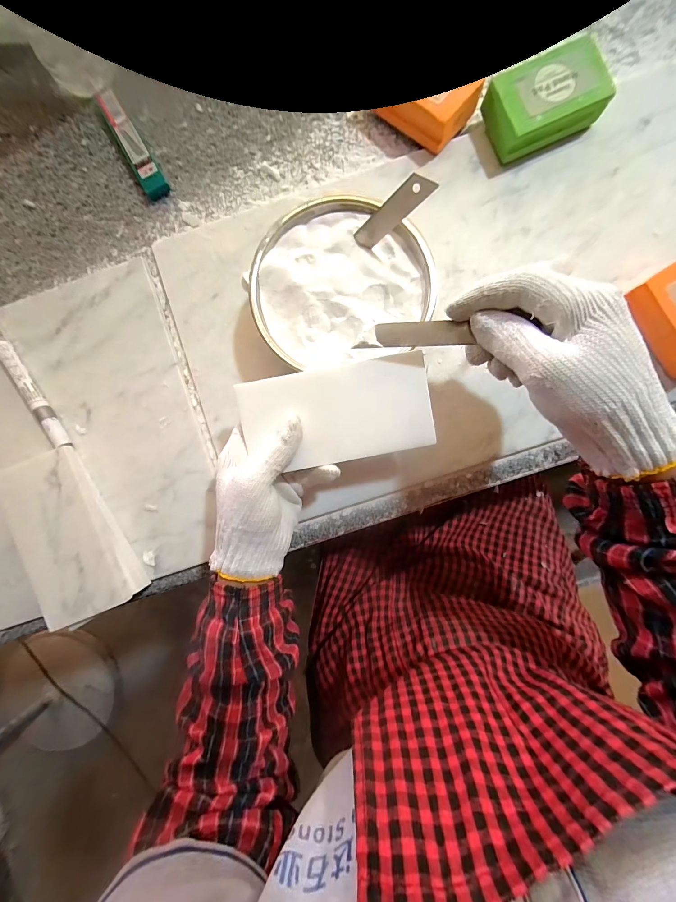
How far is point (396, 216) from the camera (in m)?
0.244
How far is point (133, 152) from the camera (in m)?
0.314
